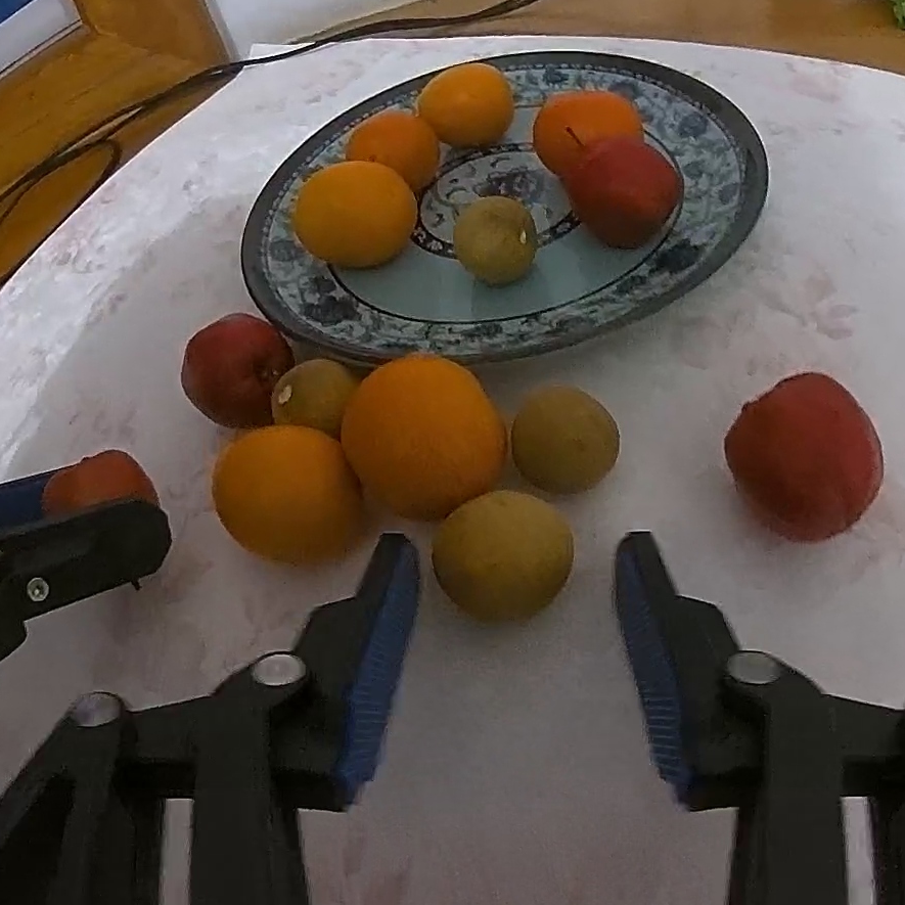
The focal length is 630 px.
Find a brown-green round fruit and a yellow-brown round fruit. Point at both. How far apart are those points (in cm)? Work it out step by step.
Brown-green round fruit: at (493, 234), depth ≈ 16.9 cm
Yellow-brown round fruit: at (504, 552), depth ≈ 11.3 cm
Difference in the image plane ≈ 7.2 cm
Depth difference = 16.9 - 11.3 = 5.6 cm
Distance = √(difference in the image plane² + depth difference²) = √(7.2² + 5.6²) = 9.1 cm
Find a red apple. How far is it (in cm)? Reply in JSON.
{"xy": [237, 359], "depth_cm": 15.1}
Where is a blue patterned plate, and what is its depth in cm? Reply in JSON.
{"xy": [418, 304], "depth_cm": 18.0}
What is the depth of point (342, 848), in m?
0.099
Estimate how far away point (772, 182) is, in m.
0.197
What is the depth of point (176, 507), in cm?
15.6
